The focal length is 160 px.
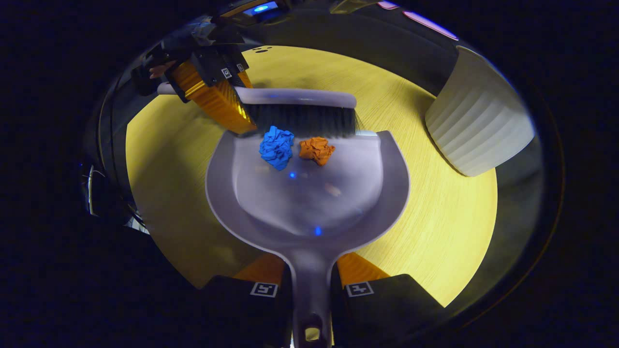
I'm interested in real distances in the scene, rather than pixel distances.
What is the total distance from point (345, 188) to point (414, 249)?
6.36 inches

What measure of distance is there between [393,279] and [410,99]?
1.459ft

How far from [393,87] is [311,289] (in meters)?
0.507

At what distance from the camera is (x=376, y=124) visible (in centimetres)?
26.1

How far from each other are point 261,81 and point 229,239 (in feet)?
1.305

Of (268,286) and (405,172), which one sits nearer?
(268,286)

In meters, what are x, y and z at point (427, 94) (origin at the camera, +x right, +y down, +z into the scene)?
(0.373, -0.302, 0.313)

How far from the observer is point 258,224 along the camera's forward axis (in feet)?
0.490

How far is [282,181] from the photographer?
0.173 metres

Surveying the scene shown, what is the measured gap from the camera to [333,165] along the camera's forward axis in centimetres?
17.8

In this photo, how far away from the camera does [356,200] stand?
0.536 feet

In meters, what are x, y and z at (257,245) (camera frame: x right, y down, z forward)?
(-0.044, 0.064, 0.112)

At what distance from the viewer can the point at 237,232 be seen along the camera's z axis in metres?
0.115

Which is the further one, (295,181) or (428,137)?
(428,137)

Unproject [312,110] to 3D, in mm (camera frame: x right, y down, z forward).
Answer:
(2, -94, 175)

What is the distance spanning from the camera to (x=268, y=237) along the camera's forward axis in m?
0.137

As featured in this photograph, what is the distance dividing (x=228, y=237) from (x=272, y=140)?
6.18 inches

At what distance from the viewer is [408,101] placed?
0.975ft

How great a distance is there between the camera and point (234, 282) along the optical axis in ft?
0.201

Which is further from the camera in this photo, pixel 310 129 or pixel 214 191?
pixel 310 129

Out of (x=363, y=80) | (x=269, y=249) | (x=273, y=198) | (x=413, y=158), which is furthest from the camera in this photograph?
(x=363, y=80)

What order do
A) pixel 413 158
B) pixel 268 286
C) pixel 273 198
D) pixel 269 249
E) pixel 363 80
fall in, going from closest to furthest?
pixel 268 286, pixel 269 249, pixel 273 198, pixel 413 158, pixel 363 80

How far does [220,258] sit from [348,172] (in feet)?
0.714
